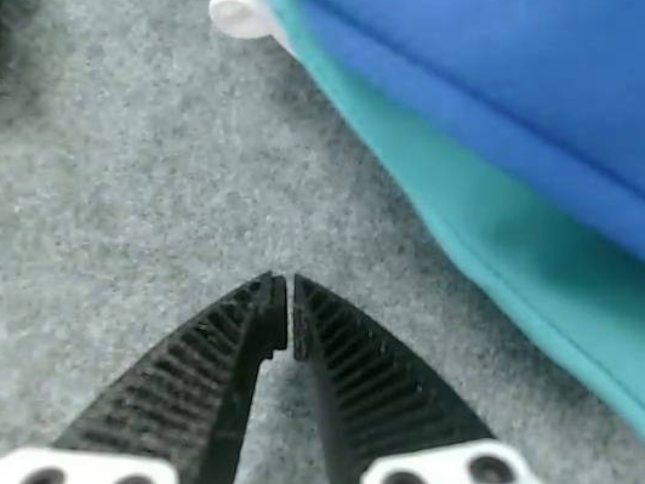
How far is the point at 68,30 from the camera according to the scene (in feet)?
0.44

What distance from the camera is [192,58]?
13.5 centimetres

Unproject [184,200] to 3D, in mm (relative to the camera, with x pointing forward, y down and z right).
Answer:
(134, -10, -34)

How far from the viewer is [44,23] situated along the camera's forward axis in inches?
5.29

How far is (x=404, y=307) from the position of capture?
13.5cm

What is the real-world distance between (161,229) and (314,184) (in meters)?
0.04

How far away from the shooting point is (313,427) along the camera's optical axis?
0.13 metres

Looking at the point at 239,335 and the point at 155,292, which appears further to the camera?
the point at 155,292

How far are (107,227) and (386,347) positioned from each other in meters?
0.07

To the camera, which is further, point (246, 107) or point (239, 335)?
point (246, 107)

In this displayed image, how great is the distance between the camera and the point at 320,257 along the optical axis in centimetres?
13.4

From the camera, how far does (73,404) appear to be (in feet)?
0.43

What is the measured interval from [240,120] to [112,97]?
3.2 cm

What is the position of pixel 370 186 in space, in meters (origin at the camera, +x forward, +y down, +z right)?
(0.134, -0.014, 0.012)

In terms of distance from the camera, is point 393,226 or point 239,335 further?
point 393,226

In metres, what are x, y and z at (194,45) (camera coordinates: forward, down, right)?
(0.135, -0.049, -0.032)

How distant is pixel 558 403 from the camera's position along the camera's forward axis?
135 millimetres

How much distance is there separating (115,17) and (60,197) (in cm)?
4.6

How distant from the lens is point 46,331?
0.13 metres

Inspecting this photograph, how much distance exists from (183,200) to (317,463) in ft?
0.23

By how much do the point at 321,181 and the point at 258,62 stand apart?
3.4 centimetres
